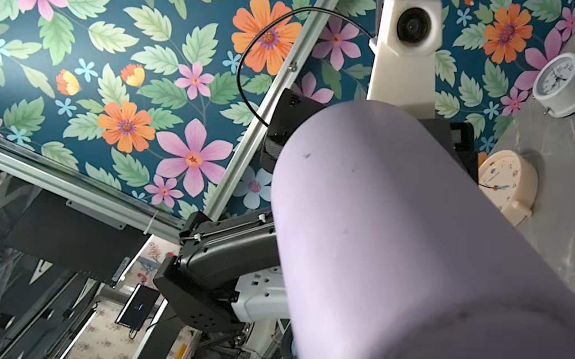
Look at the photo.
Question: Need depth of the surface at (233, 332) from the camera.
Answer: around 21.3 in

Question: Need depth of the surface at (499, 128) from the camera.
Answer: around 27.5 in

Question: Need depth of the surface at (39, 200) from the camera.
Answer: around 37.0 in

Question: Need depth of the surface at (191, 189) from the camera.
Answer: around 32.5 in

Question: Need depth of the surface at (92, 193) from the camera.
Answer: around 32.5 in

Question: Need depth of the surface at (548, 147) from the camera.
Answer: around 19.6 in

